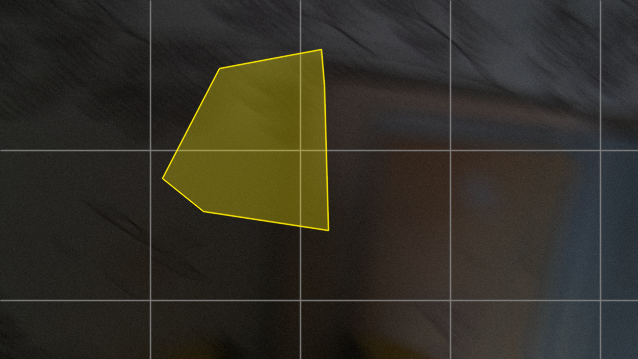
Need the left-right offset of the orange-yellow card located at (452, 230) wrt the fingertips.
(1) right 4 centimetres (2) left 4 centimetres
(1)
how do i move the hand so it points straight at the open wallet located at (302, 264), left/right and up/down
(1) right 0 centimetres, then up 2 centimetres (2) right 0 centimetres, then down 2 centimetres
(1)
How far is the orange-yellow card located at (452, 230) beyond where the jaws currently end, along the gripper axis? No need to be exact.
2 centimetres
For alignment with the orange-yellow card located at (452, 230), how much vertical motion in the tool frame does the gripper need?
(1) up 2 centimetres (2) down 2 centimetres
(1)
